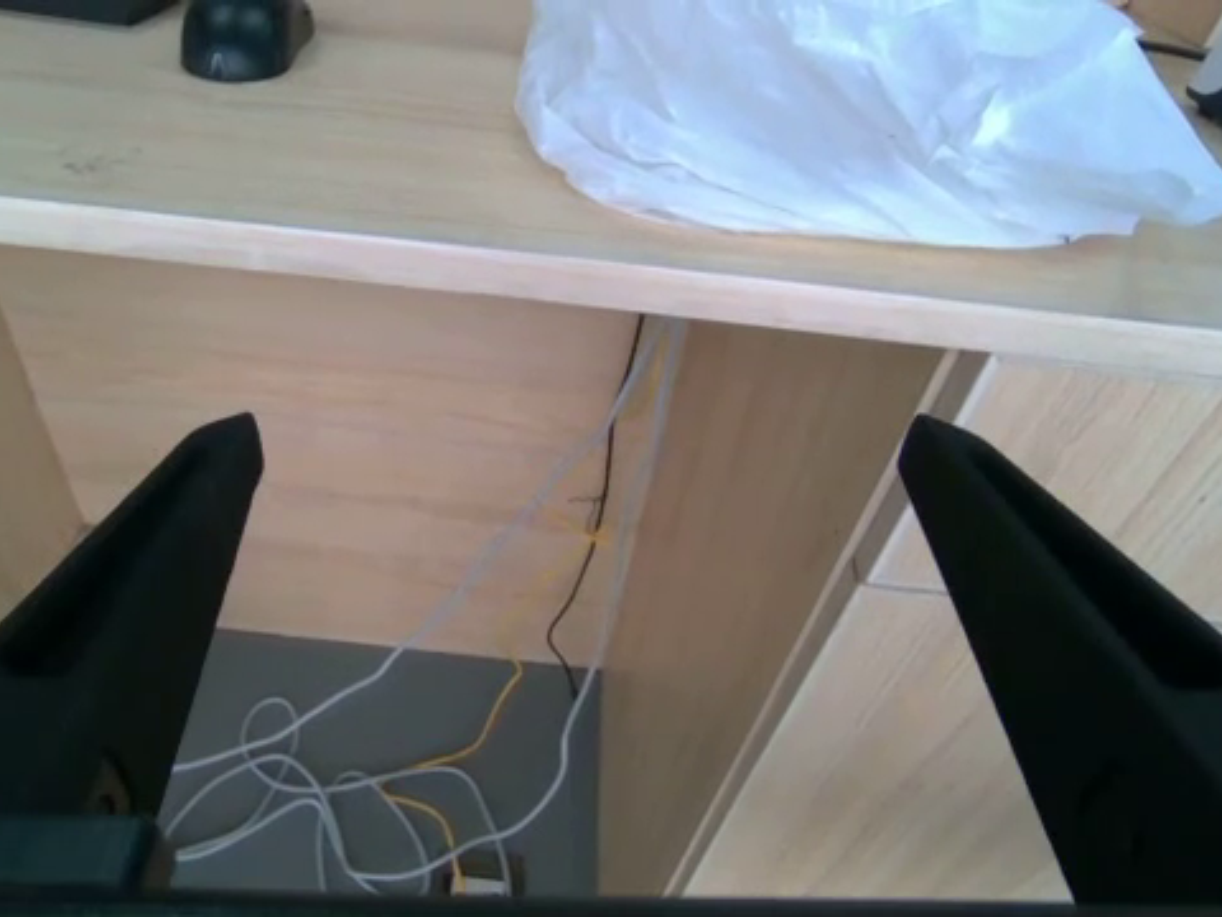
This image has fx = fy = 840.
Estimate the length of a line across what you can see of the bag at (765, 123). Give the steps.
Real size ~ 22.1 cm
Opposite edges: (525, 123), (1187, 123)
Size in pixels = 1187 - 525 = 662 px
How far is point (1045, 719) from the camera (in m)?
0.097
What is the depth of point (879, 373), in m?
0.377
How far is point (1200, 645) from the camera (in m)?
0.086
